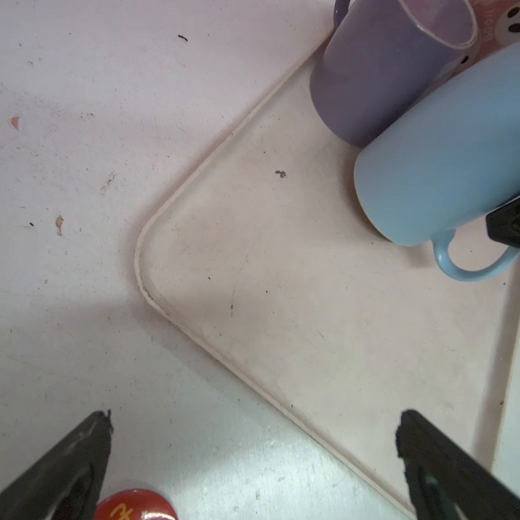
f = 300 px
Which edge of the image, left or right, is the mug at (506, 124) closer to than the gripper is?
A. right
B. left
A. right
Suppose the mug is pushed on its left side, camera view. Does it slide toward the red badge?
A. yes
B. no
B. no
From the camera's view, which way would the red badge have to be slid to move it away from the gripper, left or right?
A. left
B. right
A. left
